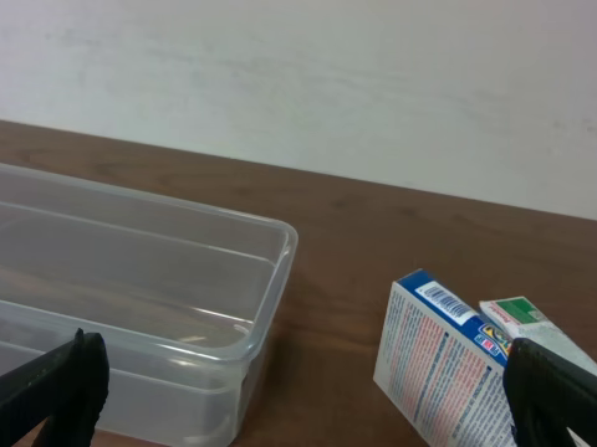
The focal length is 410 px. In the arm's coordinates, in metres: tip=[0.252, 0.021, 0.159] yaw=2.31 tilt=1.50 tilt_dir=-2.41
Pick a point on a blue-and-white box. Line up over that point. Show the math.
Blue-and-white box: pixel (445, 365)
Spot straight below the gripper: below the image
Gap right in the image ~ 0.086 m
Gap up in the image ~ 0.091 m
Image right, in the arm's axes = (cos(yaw), sin(yaw)) = (cos(2.31), sin(2.31)) = (-0.674, 0.739)
Image up, in the arm's axes = (-sin(yaw), cos(yaw)) = (-0.739, -0.674)
Move = gap right * image right + gap up * image up = 0.086 * (-0.674, 0.739) + 0.091 * (-0.739, -0.674) = (-0.125, 0.002) m
Goal = tip + move = (0.252, 0.021) + (-0.125, 0.002) = (0.127, 0.023) m
Distance to move = sqrt((-0.125)**2 + 0.002**2) = 0.125 m
Lined up to begin with (within 0.02 m)? 0.125 >= 0.02, so no
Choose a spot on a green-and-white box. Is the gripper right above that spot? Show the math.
Green-and-white box: pixel (522, 316)
Spot straight below the gripper: below the image
Gap right in the image ~ 0.192 m
Gap up in the image ~ 0.189 m
Image right, in the arm's axes = (cos(yaw), sin(yaw)) = (cos(2.31), sin(2.31)) = (-0.674, 0.739)
Image up, in the arm's axes = (-sin(yaw), cos(yaw)) = (-0.739, -0.674)
Move = gap right * image right + gap up * image up = 0.192 * (-0.674, 0.739) + 0.189 * (-0.739, -0.674) = (-0.269, 0.015) m
Goal = tip + move = (0.252, 0.021) + (-0.269, 0.015) = (-0.017, 0.036) m
Distance to move = sqrt((-0.269)**2 + 0.015**2) = 0.269 m
Lined up (within 0.02 m)? 0.269 >= 0.02, so no
